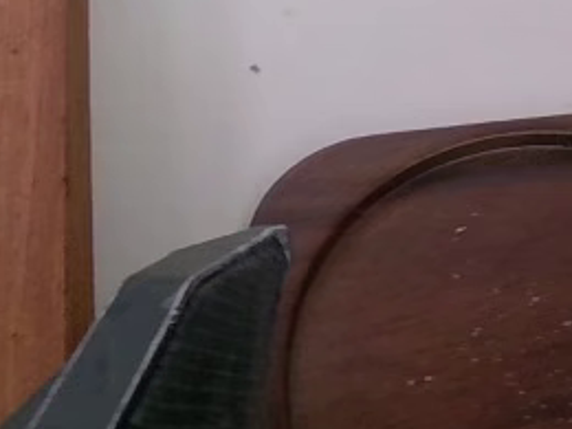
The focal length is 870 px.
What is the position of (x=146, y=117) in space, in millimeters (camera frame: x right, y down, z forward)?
(-25, -18, 167)

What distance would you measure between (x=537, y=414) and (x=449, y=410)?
0.044 feet

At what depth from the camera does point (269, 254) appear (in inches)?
3.93

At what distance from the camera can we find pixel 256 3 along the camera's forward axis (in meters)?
0.19

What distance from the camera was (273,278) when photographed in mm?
101

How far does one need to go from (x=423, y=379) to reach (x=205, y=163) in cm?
5.7

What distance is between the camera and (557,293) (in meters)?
0.14

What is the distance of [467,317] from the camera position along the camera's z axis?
0.445 ft

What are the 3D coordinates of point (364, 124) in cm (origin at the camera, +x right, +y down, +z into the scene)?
(1.5, -1.7, 16.7)

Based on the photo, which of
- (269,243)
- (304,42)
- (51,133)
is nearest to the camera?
(269,243)

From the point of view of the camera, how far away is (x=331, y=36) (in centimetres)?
18.2

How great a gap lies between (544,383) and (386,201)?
42 mm

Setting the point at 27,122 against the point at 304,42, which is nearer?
the point at 27,122

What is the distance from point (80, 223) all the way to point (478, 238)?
65 millimetres

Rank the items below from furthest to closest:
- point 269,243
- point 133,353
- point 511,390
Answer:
point 511,390
point 269,243
point 133,353

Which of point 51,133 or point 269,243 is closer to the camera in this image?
point 269,243

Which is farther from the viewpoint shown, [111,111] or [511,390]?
[111,111]

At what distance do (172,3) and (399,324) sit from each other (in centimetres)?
9.1

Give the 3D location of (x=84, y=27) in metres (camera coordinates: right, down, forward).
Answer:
(-0.039, -0.037, 0.178)

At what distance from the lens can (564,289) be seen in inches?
5.47

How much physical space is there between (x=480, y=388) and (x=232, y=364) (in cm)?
5.6

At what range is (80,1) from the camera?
0.18 m

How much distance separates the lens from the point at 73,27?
0.17 metres
